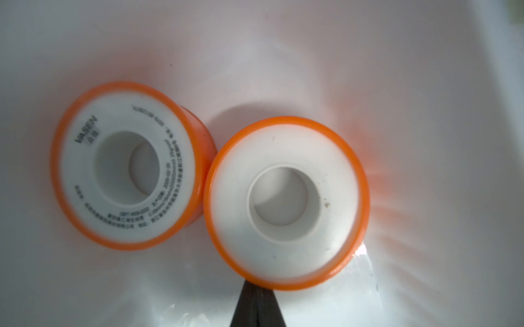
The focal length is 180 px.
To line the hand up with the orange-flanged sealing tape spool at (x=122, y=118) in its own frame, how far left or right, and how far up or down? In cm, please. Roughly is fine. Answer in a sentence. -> The sideways and vertical offset from the gripper's axis to the orange-flanged sealing tape spool at (x=122, y=118) is 6cm left and 7cm up.
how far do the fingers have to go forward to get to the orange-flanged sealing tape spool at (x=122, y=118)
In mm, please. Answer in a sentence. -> Along the gripper's pointing direction, the orange-flanged sealing tape spool at (x=122, y=118) lies ahead of the fingertips by 19mm.
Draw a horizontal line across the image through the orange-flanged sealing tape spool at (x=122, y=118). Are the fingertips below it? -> Yes.
